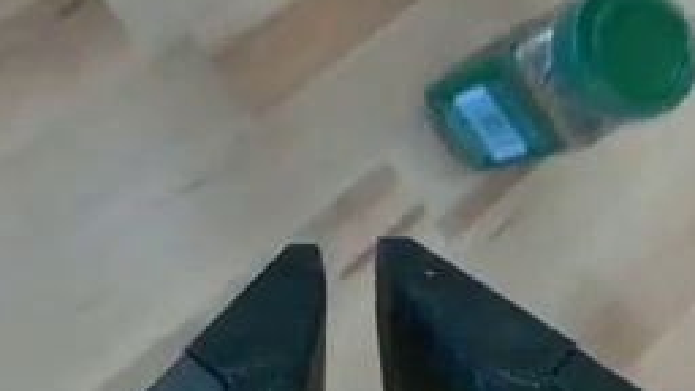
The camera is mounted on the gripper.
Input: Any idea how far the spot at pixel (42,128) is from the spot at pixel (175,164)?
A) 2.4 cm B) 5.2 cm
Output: B)
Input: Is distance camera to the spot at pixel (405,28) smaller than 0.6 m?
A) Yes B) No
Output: A)
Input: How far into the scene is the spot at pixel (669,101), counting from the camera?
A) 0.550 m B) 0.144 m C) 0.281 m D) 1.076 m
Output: C)
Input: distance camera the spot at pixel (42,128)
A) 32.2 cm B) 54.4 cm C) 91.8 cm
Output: A)
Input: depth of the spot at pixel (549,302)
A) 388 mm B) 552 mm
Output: A)
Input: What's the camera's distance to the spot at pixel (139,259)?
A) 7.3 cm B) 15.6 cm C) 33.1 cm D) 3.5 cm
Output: C)
